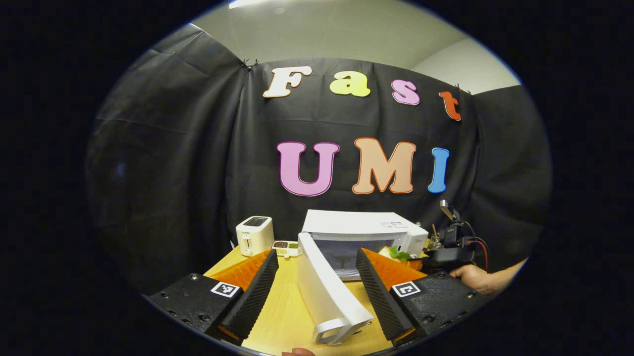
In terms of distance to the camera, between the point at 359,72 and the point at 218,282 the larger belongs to the point at 359,72.
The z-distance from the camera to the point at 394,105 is 29.8 in.
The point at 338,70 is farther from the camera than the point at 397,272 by 26.6 in.
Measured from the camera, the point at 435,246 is 24.0 in away.
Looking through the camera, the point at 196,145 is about 22.8 in away.
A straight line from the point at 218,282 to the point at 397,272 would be 5.0 in long.
